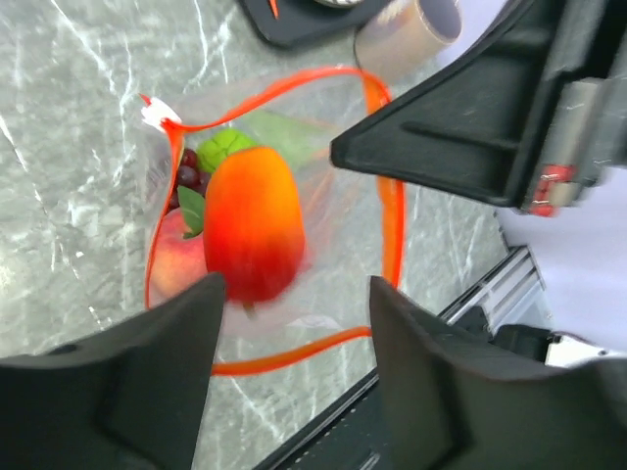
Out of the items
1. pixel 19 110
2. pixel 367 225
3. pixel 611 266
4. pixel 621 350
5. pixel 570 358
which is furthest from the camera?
pixel 621 350

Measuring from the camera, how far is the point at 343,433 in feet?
1.412

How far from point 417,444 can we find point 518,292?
2.229 feet

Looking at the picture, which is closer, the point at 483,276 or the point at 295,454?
the point at 295,454

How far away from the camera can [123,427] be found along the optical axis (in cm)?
6.9

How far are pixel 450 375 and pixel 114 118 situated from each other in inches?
14.78

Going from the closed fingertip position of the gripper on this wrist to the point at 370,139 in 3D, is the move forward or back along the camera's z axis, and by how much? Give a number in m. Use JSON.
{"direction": "forward", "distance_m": 0.021}

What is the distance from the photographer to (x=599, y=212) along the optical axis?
23.35 inches

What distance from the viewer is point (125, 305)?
0.332 m

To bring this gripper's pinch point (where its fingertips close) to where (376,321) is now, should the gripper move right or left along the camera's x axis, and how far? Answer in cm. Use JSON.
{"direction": "right", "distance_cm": 2.7}

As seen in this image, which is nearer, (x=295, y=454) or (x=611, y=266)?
(x=295, y=454)

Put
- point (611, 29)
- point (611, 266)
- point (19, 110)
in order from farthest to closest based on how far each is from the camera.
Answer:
1. point (611, 266)
2. point (19, 110)
3. point (611, 29)

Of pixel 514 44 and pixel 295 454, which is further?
pixel 295 454

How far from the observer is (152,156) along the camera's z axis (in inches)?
14.26

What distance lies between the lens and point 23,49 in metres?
0.318

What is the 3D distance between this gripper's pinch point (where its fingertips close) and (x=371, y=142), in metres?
0.071

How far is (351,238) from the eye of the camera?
0.479 m

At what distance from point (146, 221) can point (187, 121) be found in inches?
4.38

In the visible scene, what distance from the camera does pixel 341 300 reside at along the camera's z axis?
18.01 inches

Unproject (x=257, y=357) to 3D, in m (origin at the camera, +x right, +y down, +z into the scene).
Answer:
(-0.056, 0.122, 0.389)

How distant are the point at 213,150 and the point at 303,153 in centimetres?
14.6

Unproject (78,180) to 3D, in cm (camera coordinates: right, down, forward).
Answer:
(-20.0, -4.9, 32.6)

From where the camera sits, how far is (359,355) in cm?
46.1

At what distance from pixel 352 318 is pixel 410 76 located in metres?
0.382

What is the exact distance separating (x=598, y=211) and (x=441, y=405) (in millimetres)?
683

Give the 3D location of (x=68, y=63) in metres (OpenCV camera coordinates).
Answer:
(-0.215, -0.154, 0.334)

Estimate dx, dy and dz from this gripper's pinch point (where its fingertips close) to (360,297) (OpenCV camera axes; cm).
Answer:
(6.5, 5.6, 32.5)
